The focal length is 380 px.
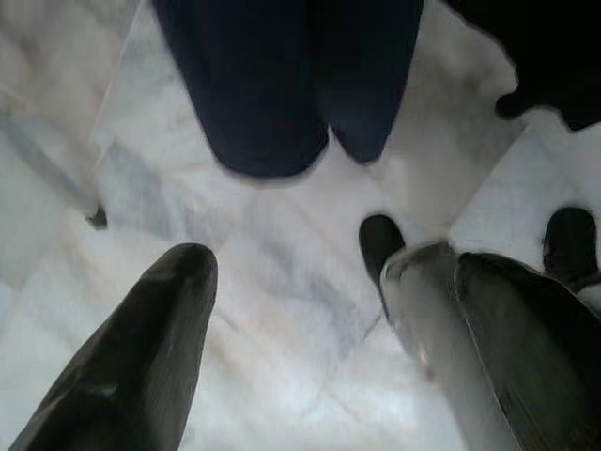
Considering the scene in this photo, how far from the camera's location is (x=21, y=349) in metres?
0.68

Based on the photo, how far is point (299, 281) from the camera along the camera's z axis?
61.5 centimetres

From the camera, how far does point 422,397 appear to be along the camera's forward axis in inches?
23.79

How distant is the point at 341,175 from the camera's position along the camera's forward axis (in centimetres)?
59.9

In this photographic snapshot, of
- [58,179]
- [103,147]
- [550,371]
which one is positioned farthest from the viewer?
[103,147]

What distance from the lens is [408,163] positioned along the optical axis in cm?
58.4

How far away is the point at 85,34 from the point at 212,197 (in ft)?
1.13

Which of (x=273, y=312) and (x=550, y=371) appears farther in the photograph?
(x=273, y=312)

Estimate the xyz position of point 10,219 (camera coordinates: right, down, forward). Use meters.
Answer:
(-0.508, -0.009, 0.655)

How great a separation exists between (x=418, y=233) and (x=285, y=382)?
32.2 centimetres

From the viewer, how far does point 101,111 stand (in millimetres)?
632

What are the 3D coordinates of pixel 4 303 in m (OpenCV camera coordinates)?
(-0.533, 0.139, 0.672)

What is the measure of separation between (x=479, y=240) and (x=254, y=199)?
352mm

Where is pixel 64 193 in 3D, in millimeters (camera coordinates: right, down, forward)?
(-363, -47, 572)

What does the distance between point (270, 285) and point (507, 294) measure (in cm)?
55.7

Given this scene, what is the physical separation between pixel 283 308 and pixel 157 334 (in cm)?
57.0

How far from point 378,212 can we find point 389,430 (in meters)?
0.35

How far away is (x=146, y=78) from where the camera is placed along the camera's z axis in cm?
62.3

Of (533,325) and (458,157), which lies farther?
(458,157)

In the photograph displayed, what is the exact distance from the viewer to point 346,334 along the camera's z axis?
2.005 feet

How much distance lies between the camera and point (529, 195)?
0.57 m

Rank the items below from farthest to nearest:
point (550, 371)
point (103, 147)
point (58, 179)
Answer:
point (103, 147) > point (58, 179) > point (550, 371)
